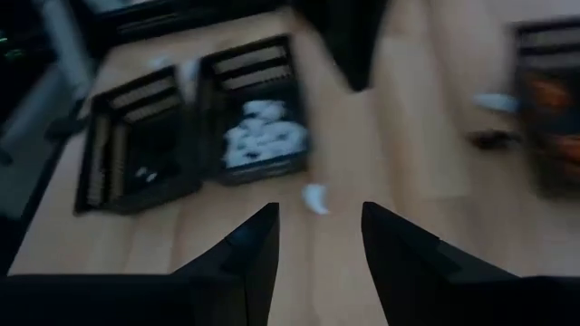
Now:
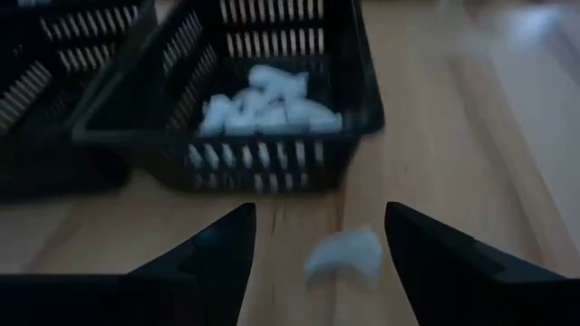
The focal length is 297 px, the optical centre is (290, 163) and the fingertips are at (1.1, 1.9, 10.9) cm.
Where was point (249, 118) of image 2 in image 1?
[254, 138]
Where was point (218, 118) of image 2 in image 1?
[237, 142]
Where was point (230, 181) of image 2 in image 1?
[253, 176]
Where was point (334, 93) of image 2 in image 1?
[297, 109]
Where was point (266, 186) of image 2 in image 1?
[271, 174]
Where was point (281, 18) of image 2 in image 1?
[255, 63]
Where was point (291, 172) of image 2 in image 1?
[282, 168]
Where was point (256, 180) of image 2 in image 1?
[266, 173]
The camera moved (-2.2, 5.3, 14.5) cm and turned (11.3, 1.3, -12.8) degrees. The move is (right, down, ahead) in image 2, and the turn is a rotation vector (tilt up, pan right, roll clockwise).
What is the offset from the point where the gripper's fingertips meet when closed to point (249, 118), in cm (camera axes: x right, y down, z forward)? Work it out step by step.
In image 1: (254, 138)
Lens distortion: small
With the camera's turn undone = (254, 138) rotated by (-11.3, -1.3, 12.8) degrees = (247, 188)
Parallax in y = 188 − 118 = 70 px
Pixels from centre = 188 − 163 = 25 px
Depth = (focal length × move down − pixels from centre × move ahead) / parallax = (297 × 5.3 − 25 × 14.5) / 70 = (1574.1 − 362.5) / 70 = 1211.6 / 70 = 17.3 cm
Right of the camera = (x − centre x) × depth / focal length = (249 − 290) × 17.3 / 297 = -2.4 cm
Down from the camera = (y − centre y) × depth / focal length = (118 − 163) × 17.3 / 297 = -2.6 cm
Offset = (right, down, depth) − fingertips = (-2.4, -2.6, 17.3) − (1.1, 1.9, 10.9) = (-3.5, -4.5, 6.4) cm
Would the fingertips close on that exact spot? no
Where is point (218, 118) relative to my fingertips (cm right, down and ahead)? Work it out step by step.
In image 1: (237, 142)
Lens distortion: small
With the camera's turn undone = (237, 142) rotated by (-11.3, -1.3, 12.8) degrees = (229, 188)
Parallax in y = 188 − 118 = 70 px
Pixels from centre = 188 − 163 = 25 px
Depth = (focal length × move down − pixels from centre × move ahead) / parallax = (297 × 5.3 − 25 × 14.5) / 70 = (1574.1 − 362.5) / 70 = 1211.6 / 70 = 17.3 cm
Right of the camera = (x − centre x) × depth / focal length = (218 − 290) × 17.3 / 297 = -4.2 cm
Down from the camera = (y − centre y) × depth / focal length = (118 − 163) × 17.3 / 297 = -2.6 cm
Offset = (right, down, depth) − fingertips = (-4.2, -2.6, 17.3) − (1.1, 1.9, 10.9) = (-5.3, -4.5, 6.4) cm
Would the fingertips close on that exact spot? no
